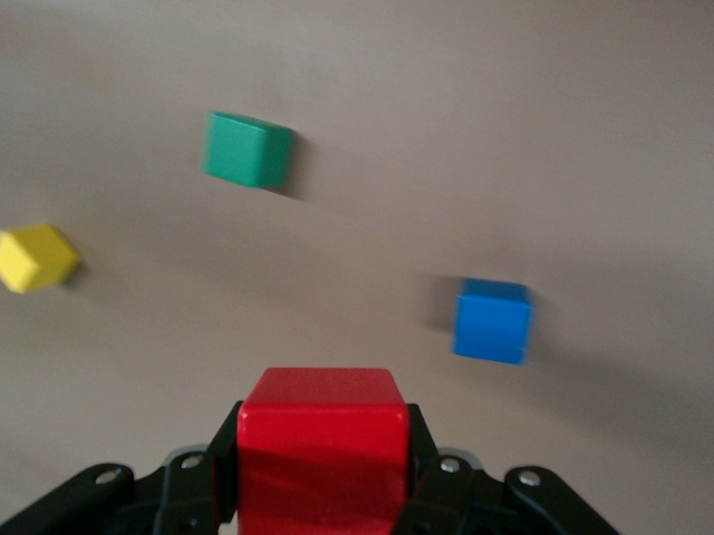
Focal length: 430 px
Which direction, right or left, would a robot push the red block at pixel [324, 431] to get it to the blue block at pixel [494, 311]?
Answer:
right
Is the blue block at pixel [494, 311] too broad to fit between fingers with a 74 mm opening?
Answer:
no
In the frame, which way do you look from the red block at pixel [324, 431] to find the blue block at pixel [494, 311]: down or up?
Answer:
up
If the red block at pixel [324, 431] were pushed to the blue block at pixel [494, 311], would it move closer to the viewer or farther from the viewer?
Answer:
farther
